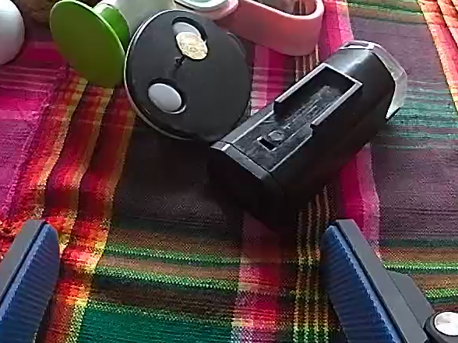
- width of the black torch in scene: 2.6cm
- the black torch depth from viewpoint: 12.7cm
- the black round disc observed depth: 14.4cm
